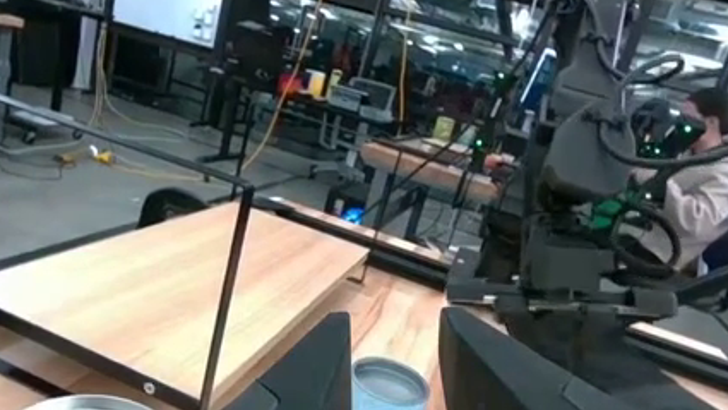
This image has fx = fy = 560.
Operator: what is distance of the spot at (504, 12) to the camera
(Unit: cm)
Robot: 362.2cm, roughly.
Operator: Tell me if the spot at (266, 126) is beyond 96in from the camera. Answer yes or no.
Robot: yes
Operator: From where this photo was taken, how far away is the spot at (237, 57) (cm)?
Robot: Maybe 353.3cm.
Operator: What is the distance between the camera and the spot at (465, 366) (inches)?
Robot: Maybe 3.4in.
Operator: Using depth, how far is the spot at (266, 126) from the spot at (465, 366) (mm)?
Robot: They're about 3755mm apart.
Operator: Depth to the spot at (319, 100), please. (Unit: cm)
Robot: It's 345.5cm away.
